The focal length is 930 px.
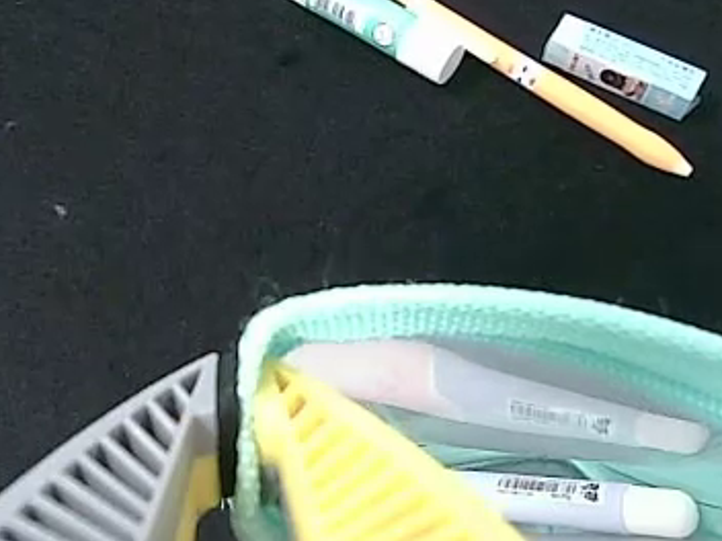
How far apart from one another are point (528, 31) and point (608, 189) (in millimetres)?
63

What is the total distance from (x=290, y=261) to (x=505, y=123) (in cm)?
8.8

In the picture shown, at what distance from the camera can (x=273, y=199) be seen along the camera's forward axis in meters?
0.309

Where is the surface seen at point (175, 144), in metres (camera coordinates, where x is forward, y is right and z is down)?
(0.313, -0.063, -0.043)

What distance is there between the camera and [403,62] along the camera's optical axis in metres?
0.324

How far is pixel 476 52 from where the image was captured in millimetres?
323

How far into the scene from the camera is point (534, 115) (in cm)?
32.2

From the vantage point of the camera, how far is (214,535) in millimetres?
280

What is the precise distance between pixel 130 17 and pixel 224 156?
0.065 m

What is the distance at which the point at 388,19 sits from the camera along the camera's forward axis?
31.7 cm

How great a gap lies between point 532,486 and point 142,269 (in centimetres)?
13.8

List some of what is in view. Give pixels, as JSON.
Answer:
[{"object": "pouch", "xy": [632, 349]}]

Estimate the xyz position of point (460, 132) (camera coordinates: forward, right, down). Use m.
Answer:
(0.319, 0.034, -0.047)

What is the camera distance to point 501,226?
0.310 meters

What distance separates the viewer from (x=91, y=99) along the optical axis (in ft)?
1.039
